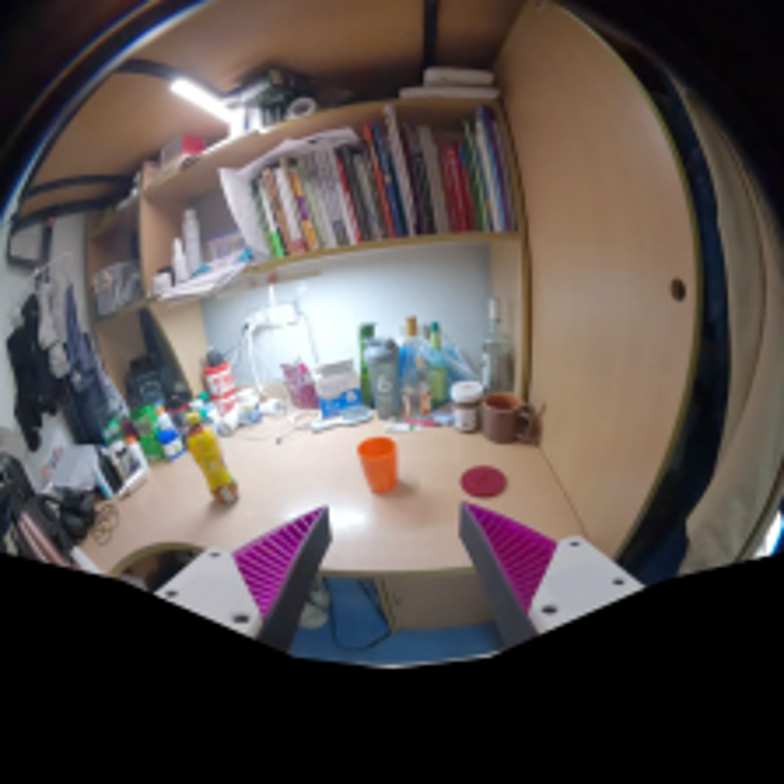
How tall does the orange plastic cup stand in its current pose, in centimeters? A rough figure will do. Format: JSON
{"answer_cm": 9}

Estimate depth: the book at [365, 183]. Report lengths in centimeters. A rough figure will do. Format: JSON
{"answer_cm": 57}

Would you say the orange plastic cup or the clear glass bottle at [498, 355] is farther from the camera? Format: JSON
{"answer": "clear glass bottle"}

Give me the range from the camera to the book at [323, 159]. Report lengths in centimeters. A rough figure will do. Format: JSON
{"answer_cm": 54}

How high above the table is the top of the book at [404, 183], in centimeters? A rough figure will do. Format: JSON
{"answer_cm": 73}

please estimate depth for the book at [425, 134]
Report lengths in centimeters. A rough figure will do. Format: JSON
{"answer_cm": 49}

